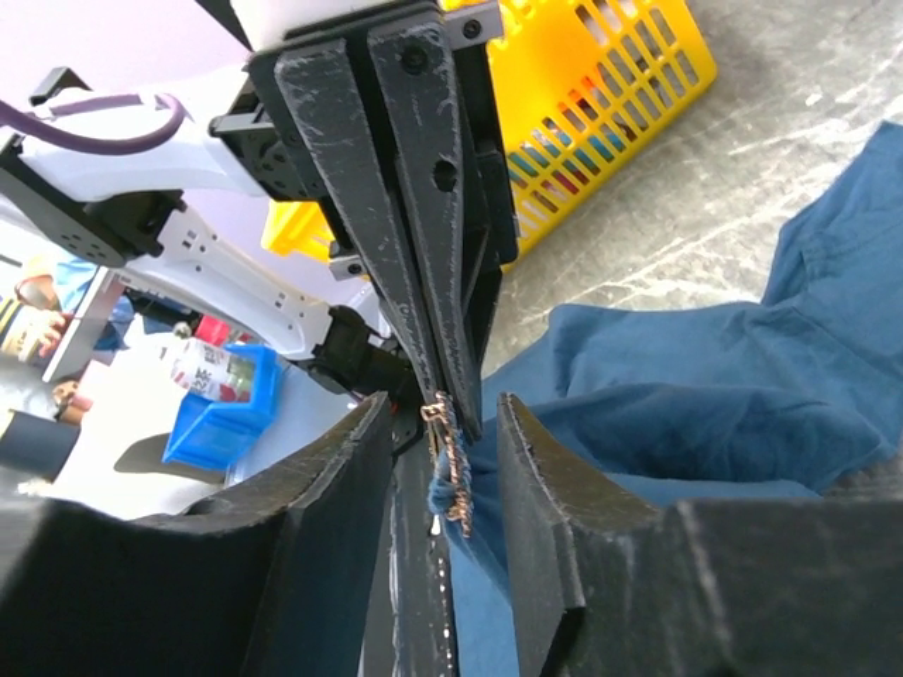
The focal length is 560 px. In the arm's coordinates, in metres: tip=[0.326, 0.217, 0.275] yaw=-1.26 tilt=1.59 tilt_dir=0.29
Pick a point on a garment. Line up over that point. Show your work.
Garment: pixel (613, 370)
Where the gripper would land: (809, 601)
Offset right in the image ≈ -0.079 m
Offset up in the image ≈ 0.191 m
Image right, in the arm's axes = (cos(yaw), sin(yaw)) = (cos(-1.26), sin(-1.26)) = (0.306, -0.952)
Image up, in the arm's axes = (-sin(yaw), cos(yaw)) = (0.952, 0.306)
Move = offset right × image right + offset up × image up = -0.079 × (0.306, -0.952) + 0.191 × (0.952, 0.306) = (0.158, 0.134) m
Goal = tip + move = (0.326, 0.217) + (0.158, 0.134) = (0.484, 0.351) m
Length of the move = √(0.158² + 0.134²) = 0.207 m
Already lined up (within 0.02 m)? 0.207 ≥ 0.02, so no
